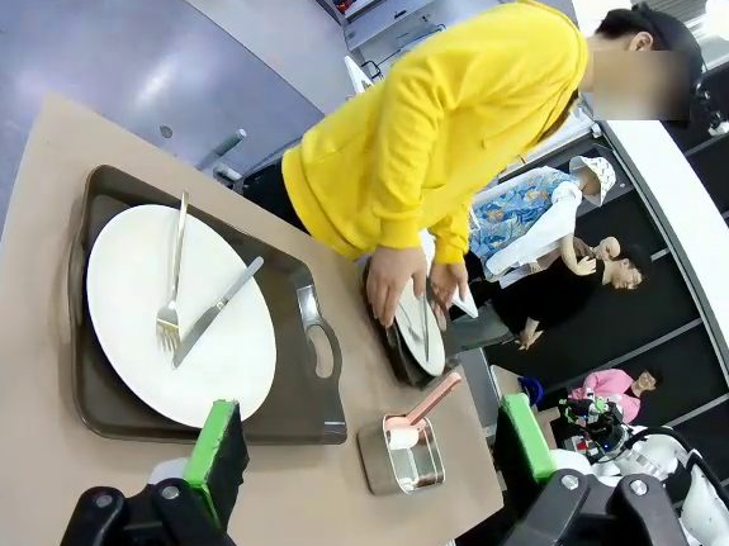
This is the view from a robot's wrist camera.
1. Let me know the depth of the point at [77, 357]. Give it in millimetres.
Approximately 340 mm.
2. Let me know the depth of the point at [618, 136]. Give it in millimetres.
Approximately 3924 mm.
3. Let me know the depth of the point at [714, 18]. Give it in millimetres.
Approximately 2889 mm.
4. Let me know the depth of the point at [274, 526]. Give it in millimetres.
Approximately 445 mm.
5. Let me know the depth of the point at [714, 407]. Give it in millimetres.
Approximately 2996 mm.
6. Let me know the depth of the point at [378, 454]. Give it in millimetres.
Approximately 629 mm.
